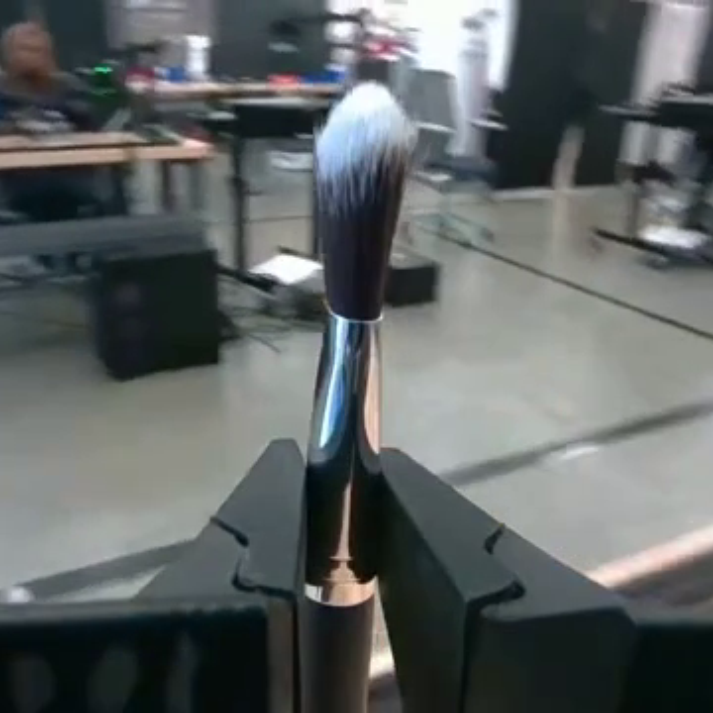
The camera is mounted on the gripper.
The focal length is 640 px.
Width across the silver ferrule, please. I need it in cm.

1.0

